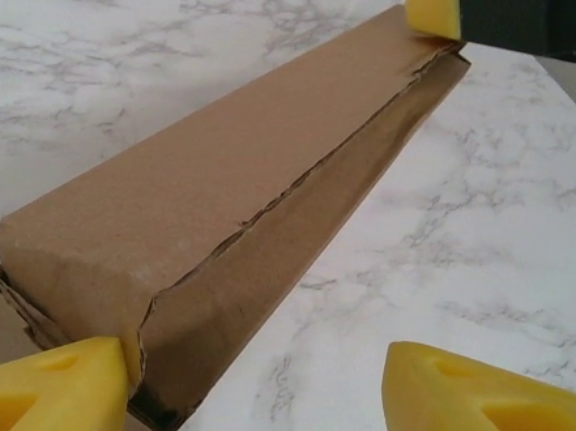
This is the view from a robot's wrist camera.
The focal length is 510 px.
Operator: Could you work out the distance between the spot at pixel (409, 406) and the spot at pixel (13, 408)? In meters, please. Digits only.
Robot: 0.060
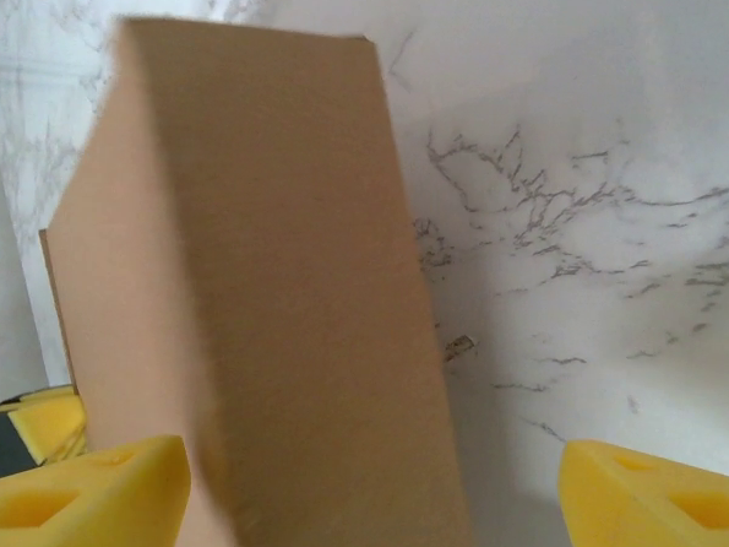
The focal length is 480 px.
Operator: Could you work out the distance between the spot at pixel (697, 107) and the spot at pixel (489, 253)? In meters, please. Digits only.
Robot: 0.057
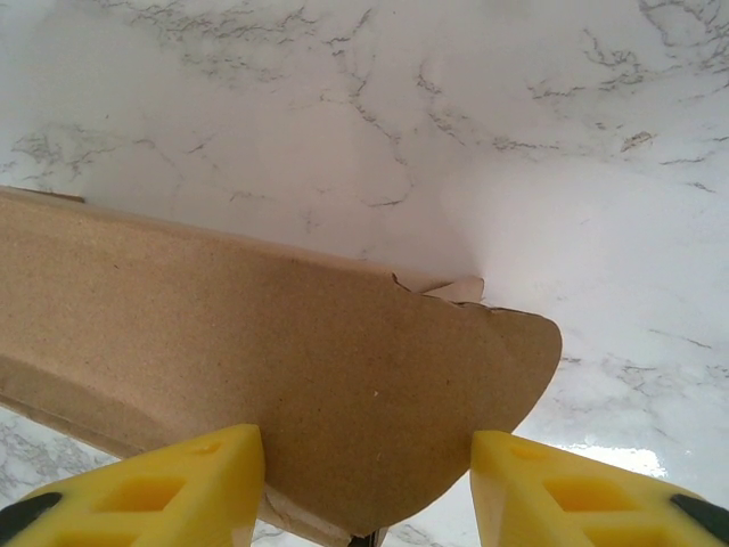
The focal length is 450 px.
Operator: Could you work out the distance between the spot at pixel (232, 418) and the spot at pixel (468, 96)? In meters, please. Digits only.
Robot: 0.193
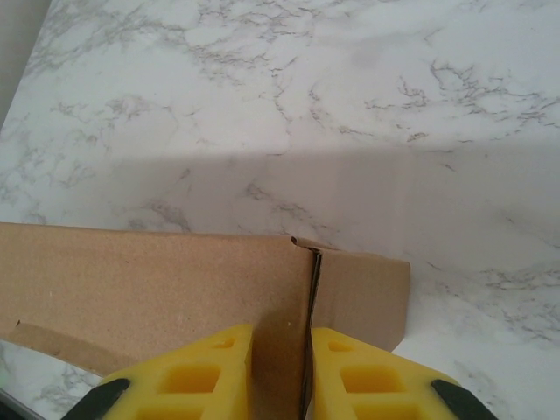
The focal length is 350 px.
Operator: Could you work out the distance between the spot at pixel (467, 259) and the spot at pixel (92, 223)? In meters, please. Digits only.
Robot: 0.392
